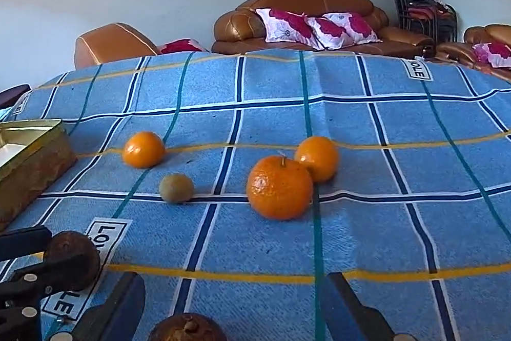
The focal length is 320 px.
If I'm facing the camera, should I look to my left or right of the orange located at (279, 185) to find the small tan fruit located at (177, 187)?
right

Seen through the back of a slide of this image, which side holds the small tan fruit located at (177, 187), left or right?
right

